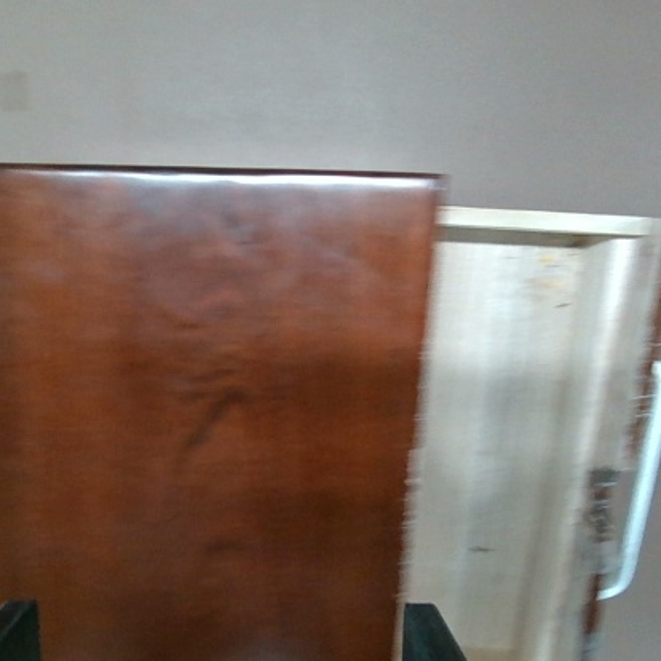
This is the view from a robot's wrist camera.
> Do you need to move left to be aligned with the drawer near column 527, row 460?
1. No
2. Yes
1.
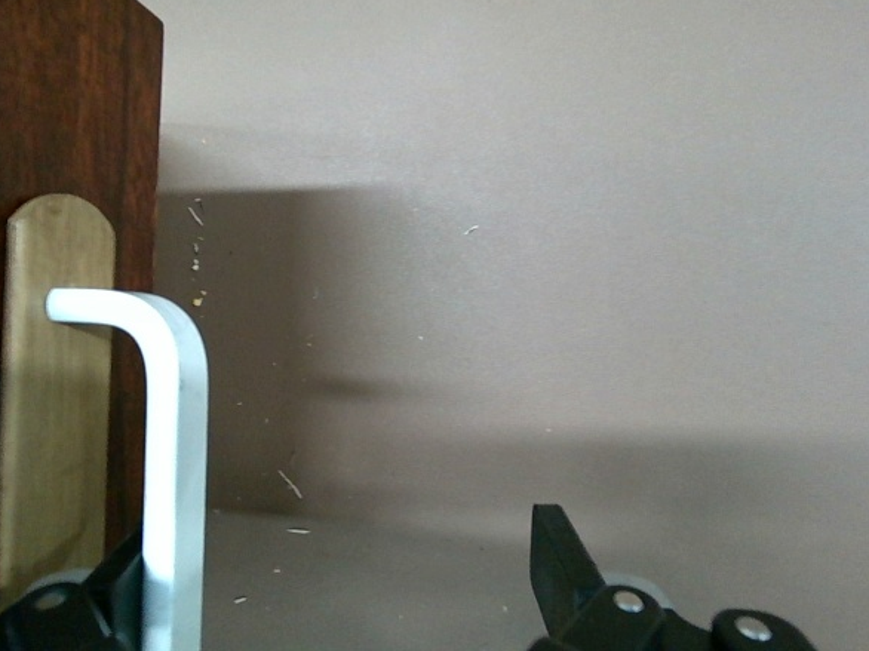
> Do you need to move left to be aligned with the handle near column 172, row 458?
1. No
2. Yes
2.
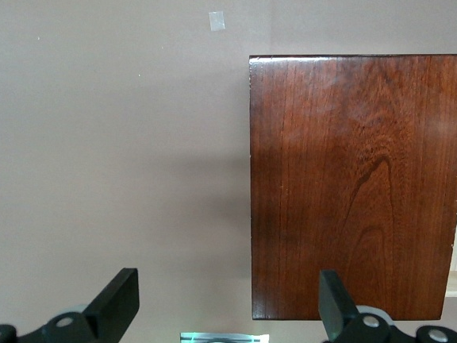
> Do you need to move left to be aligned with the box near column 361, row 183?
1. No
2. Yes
1.
